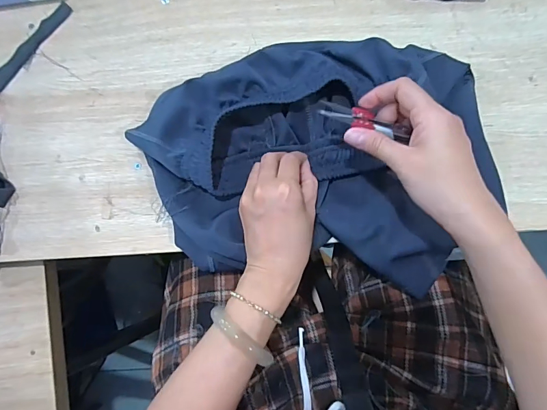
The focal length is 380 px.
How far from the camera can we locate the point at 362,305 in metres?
0.442

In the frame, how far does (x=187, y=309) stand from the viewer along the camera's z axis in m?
0.434

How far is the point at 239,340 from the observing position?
31.7 cm

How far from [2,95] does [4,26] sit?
0.086m

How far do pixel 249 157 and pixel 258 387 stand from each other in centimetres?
23.4

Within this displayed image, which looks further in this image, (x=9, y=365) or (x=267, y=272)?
(x=9, y=365)

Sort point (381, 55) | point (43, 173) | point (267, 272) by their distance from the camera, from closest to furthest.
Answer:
point (267, 272) → point (381, 55) → point (43, 173)

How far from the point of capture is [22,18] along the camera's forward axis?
461 millimetres

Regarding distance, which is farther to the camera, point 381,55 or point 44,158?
point 44,158

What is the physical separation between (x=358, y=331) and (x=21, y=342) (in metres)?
0.391

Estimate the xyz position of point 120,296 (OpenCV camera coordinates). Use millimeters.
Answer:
(-418, 252, 1049)

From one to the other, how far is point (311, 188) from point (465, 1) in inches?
11.37

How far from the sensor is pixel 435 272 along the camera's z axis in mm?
413

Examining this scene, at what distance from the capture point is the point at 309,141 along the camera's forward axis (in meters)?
0.408

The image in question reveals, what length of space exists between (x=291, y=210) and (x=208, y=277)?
0.165 meters

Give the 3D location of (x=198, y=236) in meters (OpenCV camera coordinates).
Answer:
(-0.076, 0.032, 0.392)

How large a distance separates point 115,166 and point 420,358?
0.392 m

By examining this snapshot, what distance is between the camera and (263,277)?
0.336 meters

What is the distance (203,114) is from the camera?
1.303ft

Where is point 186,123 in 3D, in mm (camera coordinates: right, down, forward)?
(-89, -84, 394)

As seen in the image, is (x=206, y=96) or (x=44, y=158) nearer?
(x=206, y=96)

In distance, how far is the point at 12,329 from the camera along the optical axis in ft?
1.498

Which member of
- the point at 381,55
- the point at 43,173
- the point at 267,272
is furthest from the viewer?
the point at 43,173
